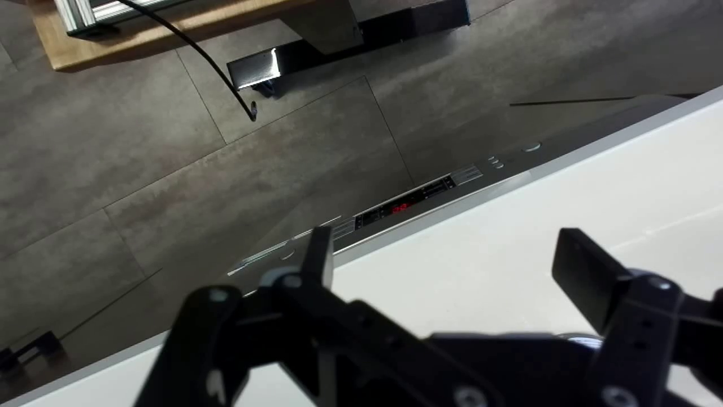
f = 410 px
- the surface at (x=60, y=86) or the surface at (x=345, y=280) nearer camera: surface at (x=345, y=280)
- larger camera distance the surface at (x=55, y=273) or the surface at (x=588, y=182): surface at (x=55, y=273)
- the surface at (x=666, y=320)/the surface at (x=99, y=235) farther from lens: surface at (x=99, y=235)
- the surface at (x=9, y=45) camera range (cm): 119.3
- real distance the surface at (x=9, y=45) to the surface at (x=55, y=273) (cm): 69.5
